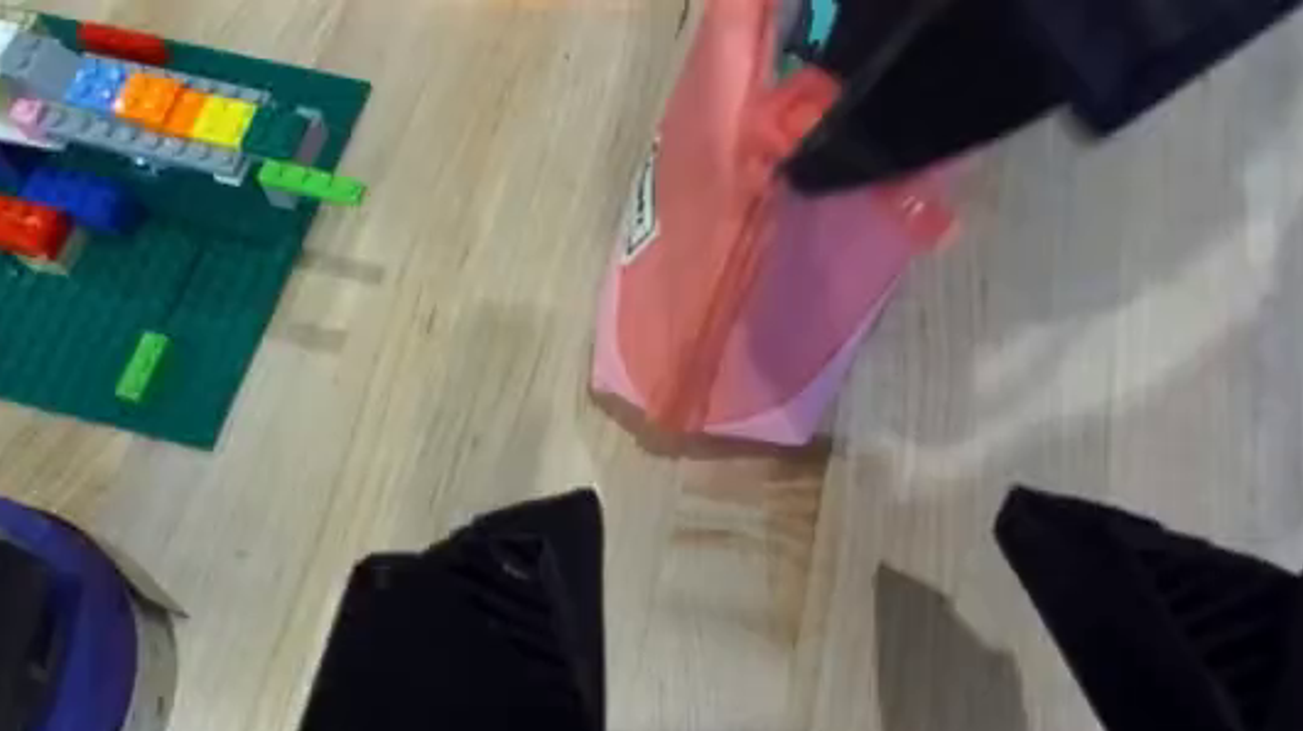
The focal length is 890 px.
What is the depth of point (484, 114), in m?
0.352
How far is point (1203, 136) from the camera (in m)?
0.351
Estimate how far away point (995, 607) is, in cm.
28.4
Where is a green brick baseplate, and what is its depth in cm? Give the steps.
Location: (307, 182)
Endpoints: (260, 170), (364, 196)
Size in pixels = √((364 − 260)² + (196 − 170)²) = 107 px
Physical size ≈ 3.4 cm
Distance = focal length × physical size / size in pixels = 890 × 3.4 / 107 = 28.3 cm
